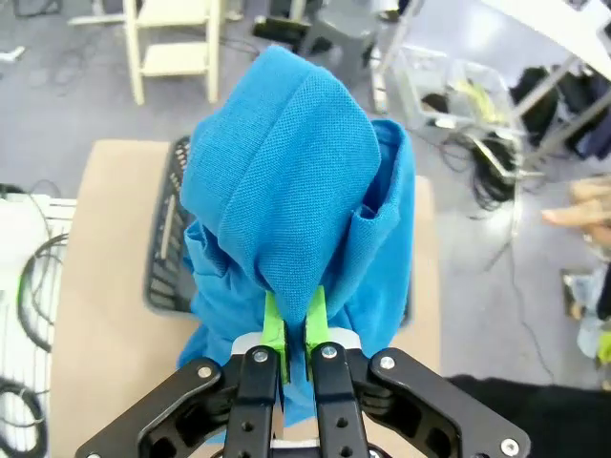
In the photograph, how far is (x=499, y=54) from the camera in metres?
2.217

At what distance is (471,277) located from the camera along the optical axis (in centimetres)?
152.3

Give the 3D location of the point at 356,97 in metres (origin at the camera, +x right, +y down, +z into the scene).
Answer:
(0.271, -0.742, 1.733)

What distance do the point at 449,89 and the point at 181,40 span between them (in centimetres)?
155.1

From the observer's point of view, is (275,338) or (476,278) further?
(476,278)

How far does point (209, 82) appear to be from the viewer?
4.719 feet

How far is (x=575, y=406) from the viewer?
15.72 inches

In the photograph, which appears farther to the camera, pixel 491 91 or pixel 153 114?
pixel 491 91

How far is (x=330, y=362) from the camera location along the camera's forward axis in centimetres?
9.8

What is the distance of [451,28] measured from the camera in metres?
2.181

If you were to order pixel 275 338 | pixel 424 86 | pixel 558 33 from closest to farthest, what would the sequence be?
1. pixel 275 338
2. pixel 558 33
3. pixel 424 86

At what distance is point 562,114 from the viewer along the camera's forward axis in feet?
5.859

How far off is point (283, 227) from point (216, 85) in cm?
157.3

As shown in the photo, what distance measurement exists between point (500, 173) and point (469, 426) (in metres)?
1.886

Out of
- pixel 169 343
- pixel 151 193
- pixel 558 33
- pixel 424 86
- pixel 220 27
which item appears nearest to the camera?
pixel 169 343

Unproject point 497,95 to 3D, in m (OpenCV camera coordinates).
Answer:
(1.277, -0.943, 1.931)

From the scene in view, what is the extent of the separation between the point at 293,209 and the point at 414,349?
17.78 inches

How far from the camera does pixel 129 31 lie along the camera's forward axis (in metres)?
1.178

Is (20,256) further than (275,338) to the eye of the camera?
Yes

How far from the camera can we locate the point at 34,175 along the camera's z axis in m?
1.275

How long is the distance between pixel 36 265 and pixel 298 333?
2.208ft

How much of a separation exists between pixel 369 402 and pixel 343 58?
1607mm

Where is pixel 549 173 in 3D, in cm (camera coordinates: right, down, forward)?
(161.5, -42.8, 187.9)
